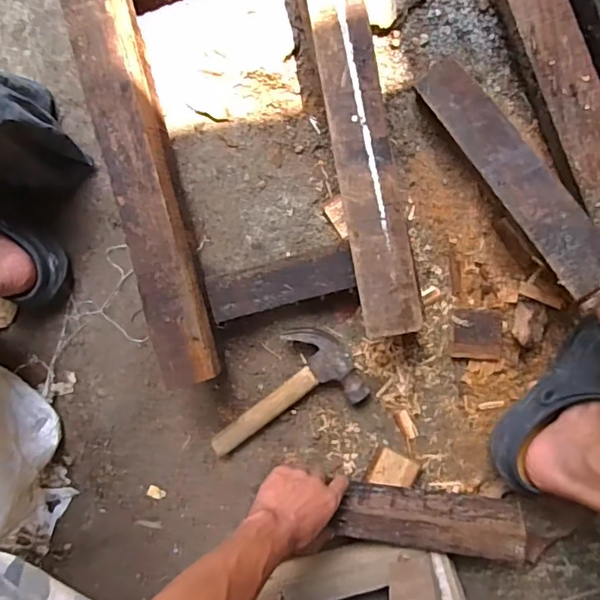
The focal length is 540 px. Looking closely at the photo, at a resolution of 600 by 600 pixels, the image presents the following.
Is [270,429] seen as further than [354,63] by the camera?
Yes

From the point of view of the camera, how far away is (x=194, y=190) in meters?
0.709

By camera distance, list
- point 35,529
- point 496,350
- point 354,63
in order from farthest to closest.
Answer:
point 35,529 > point 496,350 > point 354,63

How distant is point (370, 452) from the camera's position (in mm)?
721

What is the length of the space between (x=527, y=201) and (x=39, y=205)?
0.604 meters

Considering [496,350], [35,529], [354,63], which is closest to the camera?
[354,63]

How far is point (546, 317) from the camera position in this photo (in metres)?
0.662

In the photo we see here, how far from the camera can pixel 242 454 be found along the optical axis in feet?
2.463

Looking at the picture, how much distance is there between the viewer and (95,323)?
28.93 inches

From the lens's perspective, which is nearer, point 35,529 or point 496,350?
point 496,350

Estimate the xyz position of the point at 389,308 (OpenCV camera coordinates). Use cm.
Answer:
(9.8, 0.8, 59.4)

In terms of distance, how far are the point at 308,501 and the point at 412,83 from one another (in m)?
0.525

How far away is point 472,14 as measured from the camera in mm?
670

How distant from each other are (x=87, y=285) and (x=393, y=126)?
1.528 feet

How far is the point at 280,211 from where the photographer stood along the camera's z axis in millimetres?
702

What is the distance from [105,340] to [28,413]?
13.7 centimetres

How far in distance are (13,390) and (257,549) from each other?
43.1cm

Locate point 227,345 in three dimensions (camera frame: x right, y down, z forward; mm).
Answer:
(-99, 62, 739)

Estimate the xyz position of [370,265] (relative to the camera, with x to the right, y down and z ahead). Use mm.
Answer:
(77, -39, 590)

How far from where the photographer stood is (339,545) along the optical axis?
0.704m

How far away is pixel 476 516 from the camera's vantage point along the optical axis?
641 millimetres

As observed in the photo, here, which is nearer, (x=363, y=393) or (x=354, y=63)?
(x=354, y=63)

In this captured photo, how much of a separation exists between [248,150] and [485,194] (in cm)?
30.8
